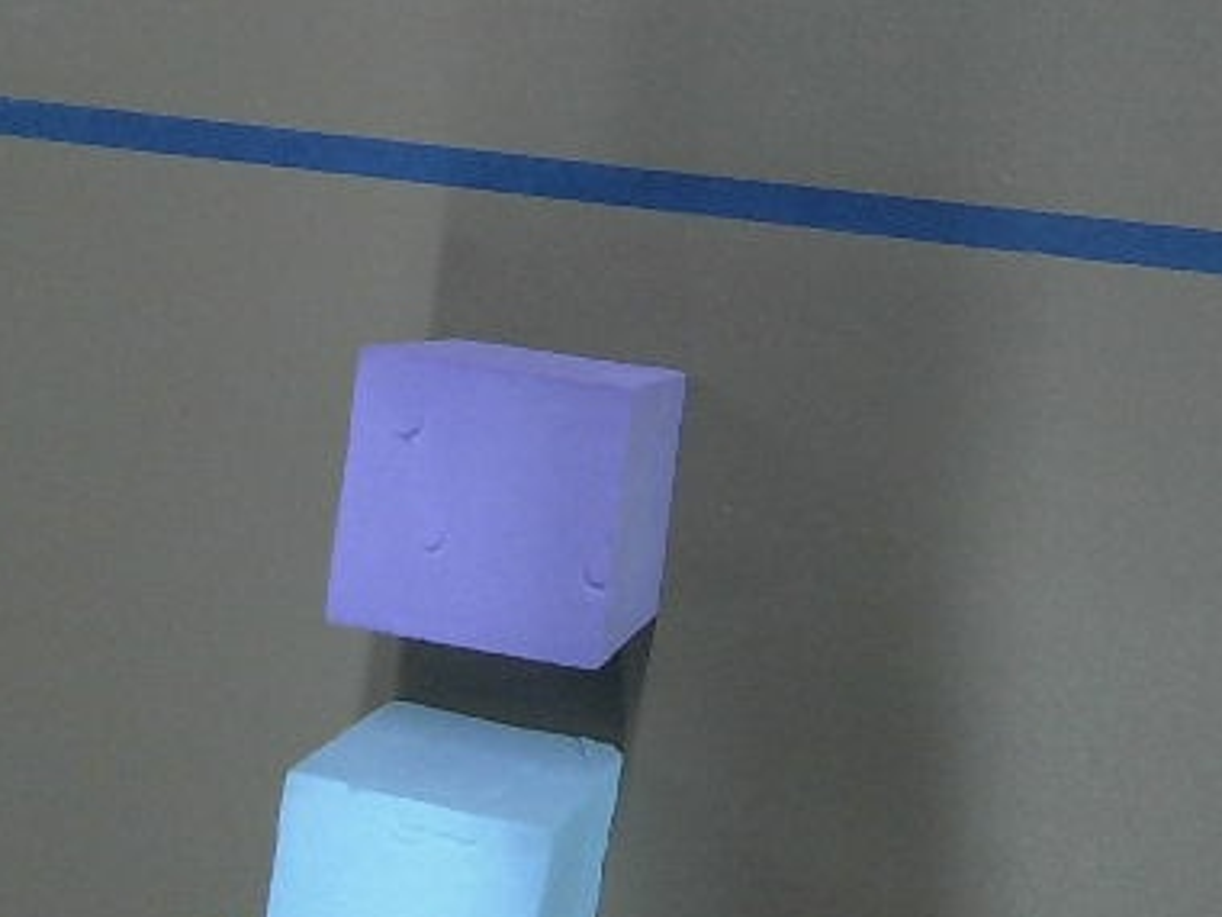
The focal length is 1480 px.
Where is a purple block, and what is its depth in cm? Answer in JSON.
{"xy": [506, 500], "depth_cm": 31.4}
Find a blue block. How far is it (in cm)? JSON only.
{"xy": [426, 886], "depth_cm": 31.3}
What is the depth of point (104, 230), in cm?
39.4
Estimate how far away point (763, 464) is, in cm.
36.6
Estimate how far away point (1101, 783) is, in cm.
35.3
